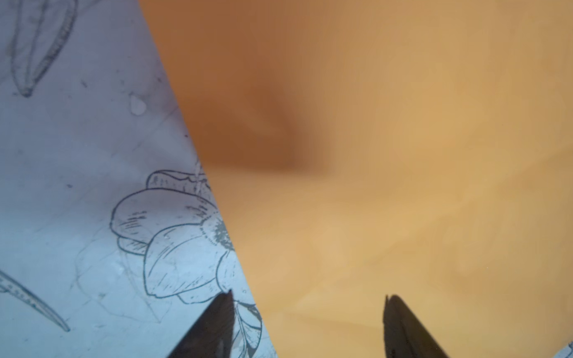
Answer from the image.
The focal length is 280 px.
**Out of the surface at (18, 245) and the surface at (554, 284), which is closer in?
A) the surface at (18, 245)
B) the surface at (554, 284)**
A

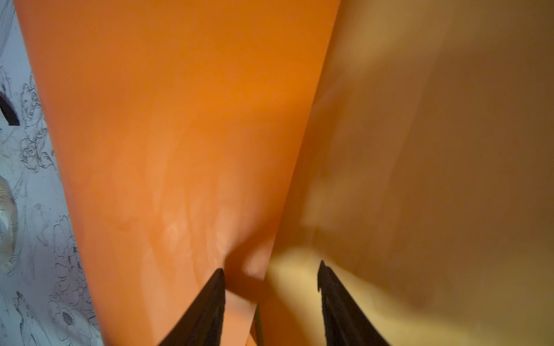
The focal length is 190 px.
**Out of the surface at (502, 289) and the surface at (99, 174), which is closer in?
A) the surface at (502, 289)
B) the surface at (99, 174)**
A

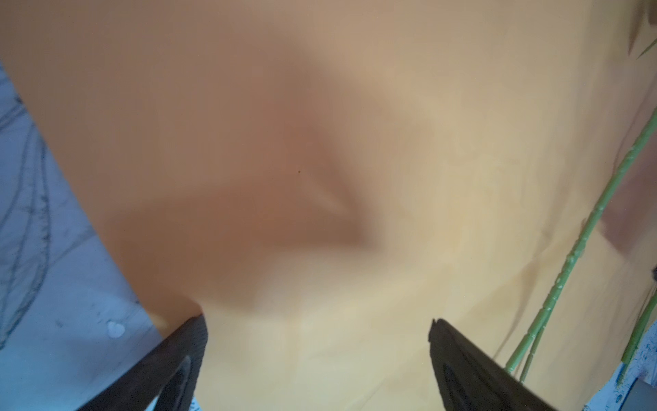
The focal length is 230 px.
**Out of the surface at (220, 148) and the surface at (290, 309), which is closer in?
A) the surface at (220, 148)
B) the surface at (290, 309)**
A

